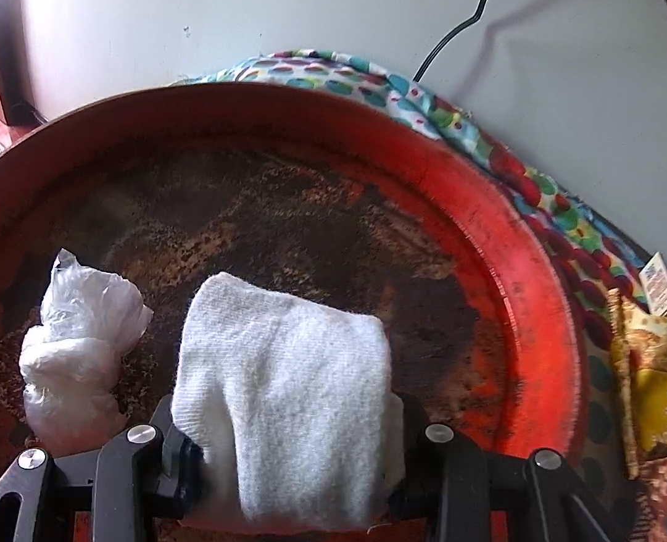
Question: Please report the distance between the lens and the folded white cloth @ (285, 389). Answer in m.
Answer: I'd say 0.075 metres.

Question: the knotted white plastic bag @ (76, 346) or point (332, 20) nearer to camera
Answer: The knotted white plastic bag @ (76, 346) is in front.

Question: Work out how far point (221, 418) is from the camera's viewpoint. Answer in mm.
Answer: 76 millimetres or so.

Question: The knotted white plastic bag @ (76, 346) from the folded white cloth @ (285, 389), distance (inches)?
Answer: Around 3.0 inches, point to point.

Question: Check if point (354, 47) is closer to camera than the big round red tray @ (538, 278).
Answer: no

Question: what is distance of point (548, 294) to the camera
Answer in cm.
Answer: Maybe 17.1 centimetres.

